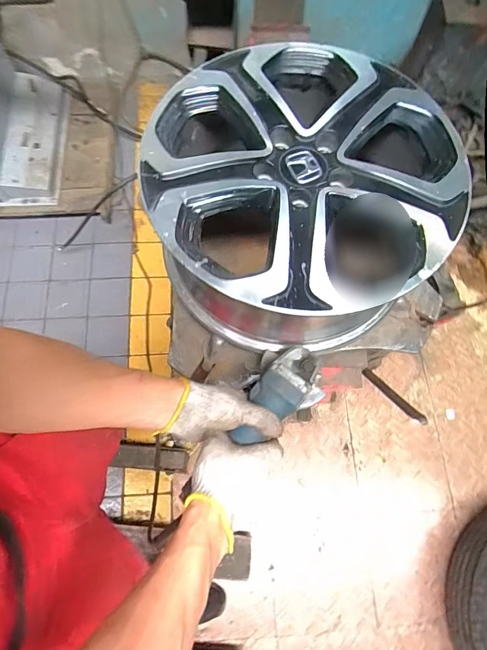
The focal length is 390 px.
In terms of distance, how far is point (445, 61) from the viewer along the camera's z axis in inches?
34.77

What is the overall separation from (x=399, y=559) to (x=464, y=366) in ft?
2.28

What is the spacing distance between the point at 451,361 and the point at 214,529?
1.31 metres

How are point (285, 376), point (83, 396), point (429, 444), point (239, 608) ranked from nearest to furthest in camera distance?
point (83, 396) → point (285, 376) → point (239, 608) → point (429, 444)

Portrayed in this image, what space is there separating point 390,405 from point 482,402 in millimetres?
329

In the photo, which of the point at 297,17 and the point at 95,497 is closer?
the point at 95,497

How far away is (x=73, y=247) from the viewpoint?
5.087 feet

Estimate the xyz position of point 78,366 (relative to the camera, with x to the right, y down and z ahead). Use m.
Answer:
(-0.166, 0.042, 0.395)

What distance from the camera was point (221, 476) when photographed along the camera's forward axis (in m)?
1.29

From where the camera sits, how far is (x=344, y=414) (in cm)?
136.4

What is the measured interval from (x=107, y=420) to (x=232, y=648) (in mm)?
1077

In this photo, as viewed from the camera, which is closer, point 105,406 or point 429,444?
point 105,406

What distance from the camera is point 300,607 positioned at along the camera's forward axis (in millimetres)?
1168

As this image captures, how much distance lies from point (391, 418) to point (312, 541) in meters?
0.48

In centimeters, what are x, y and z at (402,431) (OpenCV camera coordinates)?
(55.0, 36.7, 135.5)

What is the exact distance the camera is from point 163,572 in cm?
36.4

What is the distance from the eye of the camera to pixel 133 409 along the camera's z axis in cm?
45.0

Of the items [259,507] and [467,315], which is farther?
[467,315]

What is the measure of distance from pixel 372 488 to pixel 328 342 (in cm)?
85.0

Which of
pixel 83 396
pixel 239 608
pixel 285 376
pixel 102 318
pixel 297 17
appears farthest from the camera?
pixel 102 318

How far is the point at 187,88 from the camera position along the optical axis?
0.61 meters

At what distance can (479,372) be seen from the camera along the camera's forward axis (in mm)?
1429

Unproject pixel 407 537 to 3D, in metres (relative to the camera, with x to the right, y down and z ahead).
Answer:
(0.526, 0.681, 1.256)
